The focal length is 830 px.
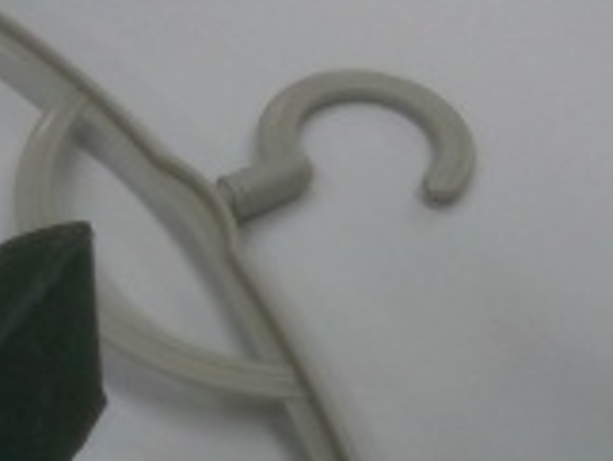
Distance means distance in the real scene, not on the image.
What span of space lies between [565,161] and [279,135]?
88 millimetres

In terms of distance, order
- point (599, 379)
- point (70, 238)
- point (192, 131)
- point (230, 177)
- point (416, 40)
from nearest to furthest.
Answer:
1. point (70, 238)
2. point (599, 379)
3. point (230, 177)
4. point (192, 131)
5. point (416, 40)

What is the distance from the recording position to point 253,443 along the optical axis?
0.191 meters

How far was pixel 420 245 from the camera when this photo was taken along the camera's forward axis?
0.230 m

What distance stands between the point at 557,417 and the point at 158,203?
12.0cm

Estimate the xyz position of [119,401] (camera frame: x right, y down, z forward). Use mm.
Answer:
(-44, 40, 196)

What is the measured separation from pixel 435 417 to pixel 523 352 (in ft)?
0.099

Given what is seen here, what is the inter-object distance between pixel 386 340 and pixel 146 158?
0.087 metres

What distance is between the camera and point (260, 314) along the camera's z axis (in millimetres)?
209

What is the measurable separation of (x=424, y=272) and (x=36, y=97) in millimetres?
133

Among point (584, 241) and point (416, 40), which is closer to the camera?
point (584, 241)

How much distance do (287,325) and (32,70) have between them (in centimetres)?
12.8

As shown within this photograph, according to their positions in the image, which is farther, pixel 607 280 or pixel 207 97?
pixel 207 97

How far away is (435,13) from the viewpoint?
29.7 centimetres

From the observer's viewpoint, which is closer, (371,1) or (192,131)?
(192,131)

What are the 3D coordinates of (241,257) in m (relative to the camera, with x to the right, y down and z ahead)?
(-0.017, 0.007, 0.216)

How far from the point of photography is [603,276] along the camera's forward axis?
227 millimetres

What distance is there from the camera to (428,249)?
0.751ft

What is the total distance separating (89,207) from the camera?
0.232 m

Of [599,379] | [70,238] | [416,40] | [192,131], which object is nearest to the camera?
[70,238]

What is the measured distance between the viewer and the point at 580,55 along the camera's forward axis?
11.29 inches

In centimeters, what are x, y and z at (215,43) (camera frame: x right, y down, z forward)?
(-3.1, -6.3, 28.0)

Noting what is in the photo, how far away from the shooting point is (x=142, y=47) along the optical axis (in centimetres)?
27.7
